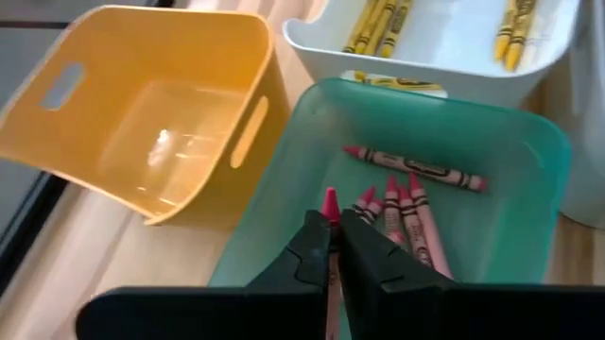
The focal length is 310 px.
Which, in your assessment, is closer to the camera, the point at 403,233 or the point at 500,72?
the point at 403,233

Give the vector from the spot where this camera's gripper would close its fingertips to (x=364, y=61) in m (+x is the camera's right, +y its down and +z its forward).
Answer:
(0.021, -0.077, 0.049)

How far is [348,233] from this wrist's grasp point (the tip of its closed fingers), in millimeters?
25

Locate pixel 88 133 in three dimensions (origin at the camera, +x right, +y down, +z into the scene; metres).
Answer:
(-0.200, -0.036, 0.280)

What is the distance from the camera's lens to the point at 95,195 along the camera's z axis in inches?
11.21

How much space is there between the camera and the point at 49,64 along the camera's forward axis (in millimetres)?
253

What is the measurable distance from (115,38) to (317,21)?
7.52 inches

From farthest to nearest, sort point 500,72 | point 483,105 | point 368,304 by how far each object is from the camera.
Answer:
point 500,72
point 483,105
point 368,304

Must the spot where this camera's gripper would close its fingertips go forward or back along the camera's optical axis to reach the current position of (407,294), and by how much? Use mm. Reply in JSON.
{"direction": "back", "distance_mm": 59}

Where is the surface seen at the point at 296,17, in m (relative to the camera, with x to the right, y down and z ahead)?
(-0.008, -0.154, 0.302)

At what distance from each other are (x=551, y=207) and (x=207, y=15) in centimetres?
22.7

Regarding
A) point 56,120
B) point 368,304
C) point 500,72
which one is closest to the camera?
point 368,304

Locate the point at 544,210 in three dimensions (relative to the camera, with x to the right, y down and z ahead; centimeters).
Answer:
(10.8, 1.7, 13.7)

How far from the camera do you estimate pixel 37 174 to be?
29.2 centimetres

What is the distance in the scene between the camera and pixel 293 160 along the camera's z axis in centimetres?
19.8

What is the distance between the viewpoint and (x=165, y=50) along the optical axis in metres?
0.27

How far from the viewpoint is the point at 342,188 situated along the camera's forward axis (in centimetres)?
21.7

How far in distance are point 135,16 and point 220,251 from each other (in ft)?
0.65

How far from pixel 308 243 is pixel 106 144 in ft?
0.96

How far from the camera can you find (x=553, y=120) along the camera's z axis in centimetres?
17.6

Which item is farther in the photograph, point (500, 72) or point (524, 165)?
point (500, 72)

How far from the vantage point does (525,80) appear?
13.3 cm

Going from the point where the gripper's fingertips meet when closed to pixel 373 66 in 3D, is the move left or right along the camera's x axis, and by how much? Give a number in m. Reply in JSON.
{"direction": "right", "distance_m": 0.026}

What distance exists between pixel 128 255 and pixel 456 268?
24.3cm

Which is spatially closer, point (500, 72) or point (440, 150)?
point (440, 150)

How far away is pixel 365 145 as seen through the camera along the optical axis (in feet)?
0.73

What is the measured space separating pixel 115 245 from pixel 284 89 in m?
0.19
